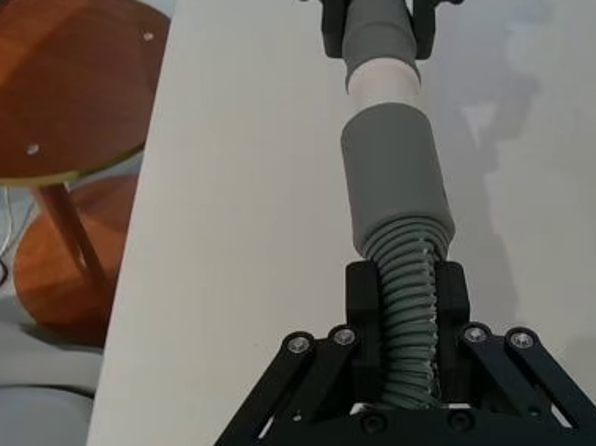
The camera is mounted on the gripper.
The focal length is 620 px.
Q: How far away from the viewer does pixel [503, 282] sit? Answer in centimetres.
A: 35 cm
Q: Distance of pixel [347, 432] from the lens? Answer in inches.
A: 5 in
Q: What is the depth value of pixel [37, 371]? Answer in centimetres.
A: 71 cm
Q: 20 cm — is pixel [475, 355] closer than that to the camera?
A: Yes
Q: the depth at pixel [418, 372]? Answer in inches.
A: 6 in
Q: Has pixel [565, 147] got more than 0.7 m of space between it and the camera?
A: No
